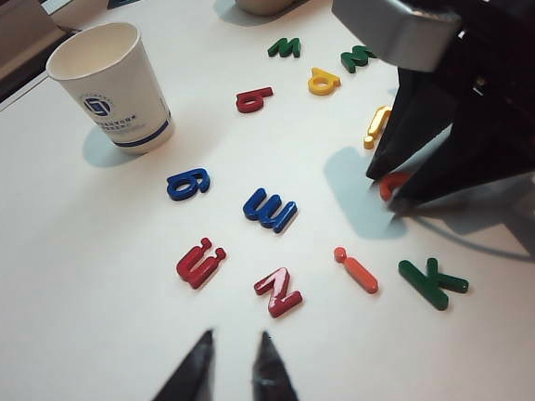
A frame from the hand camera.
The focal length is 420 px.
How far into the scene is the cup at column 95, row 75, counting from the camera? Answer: roughly 28.5 cm
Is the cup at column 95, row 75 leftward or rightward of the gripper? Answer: left
